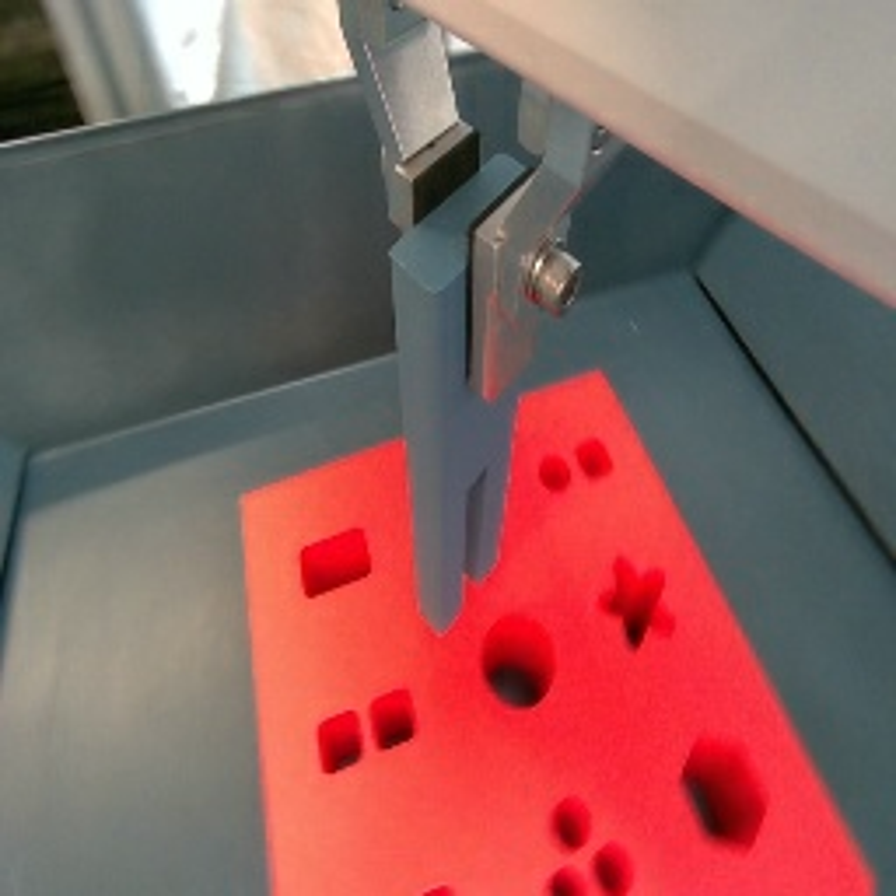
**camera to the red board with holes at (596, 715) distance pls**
249 mm.

